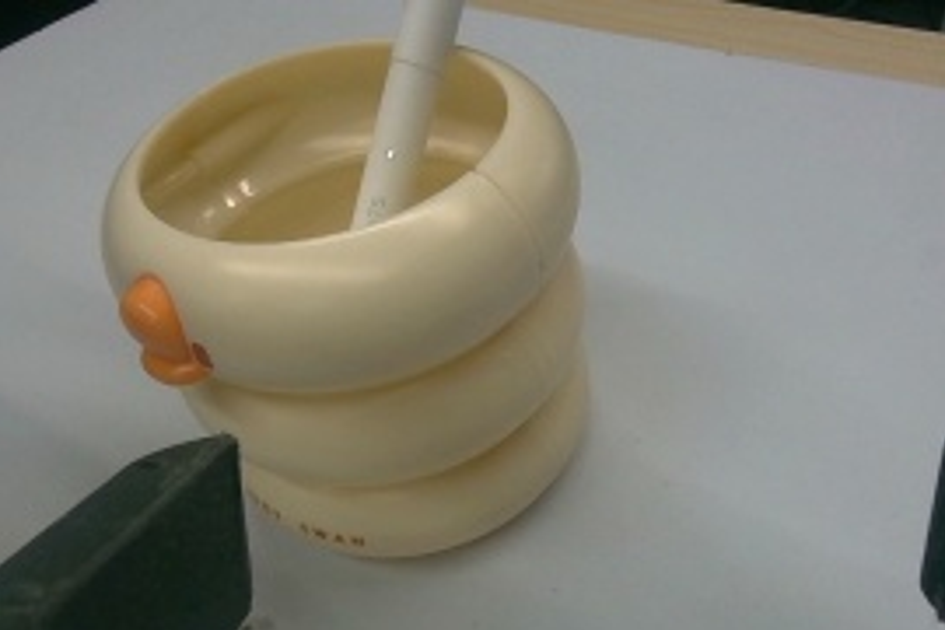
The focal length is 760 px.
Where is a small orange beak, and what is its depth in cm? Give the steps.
Location: (176, 358)
Edge pixels: (129, 287), (189, 382)
Span in pixels = √((189 - 129)² + (382 - 287)²) = 112 px
True span ≈ 2.0 cm
Distance from the camera = focal length · true span / span in pixels = 760 · 2.0 / 112 = 13.6 cm
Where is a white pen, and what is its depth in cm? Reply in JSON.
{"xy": [407, 96], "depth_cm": 16.6}
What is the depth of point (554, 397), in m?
0.18
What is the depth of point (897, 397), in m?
0.21
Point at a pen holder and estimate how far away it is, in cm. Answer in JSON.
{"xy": [369, 348], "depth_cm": 13.6}
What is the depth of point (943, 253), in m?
0.25
